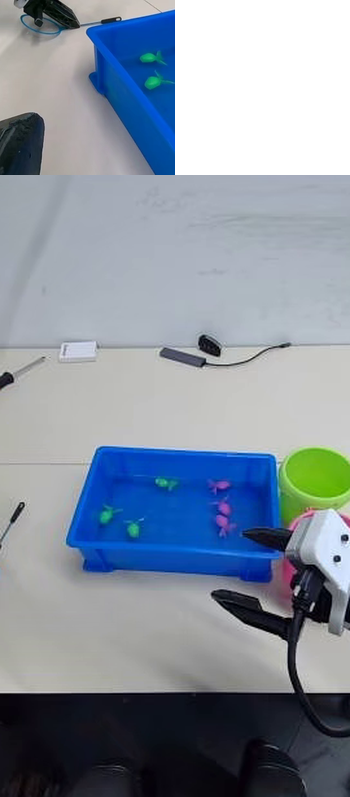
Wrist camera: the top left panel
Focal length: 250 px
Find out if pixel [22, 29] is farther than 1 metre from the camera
no
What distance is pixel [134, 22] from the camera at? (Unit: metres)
roughly 0.356 metres
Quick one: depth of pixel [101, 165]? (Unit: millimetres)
roughly 274 millimetres
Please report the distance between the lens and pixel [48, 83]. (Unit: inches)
roughly 15.2 inches
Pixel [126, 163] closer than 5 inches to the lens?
no
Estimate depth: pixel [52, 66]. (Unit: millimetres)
roughly 415 millimetres
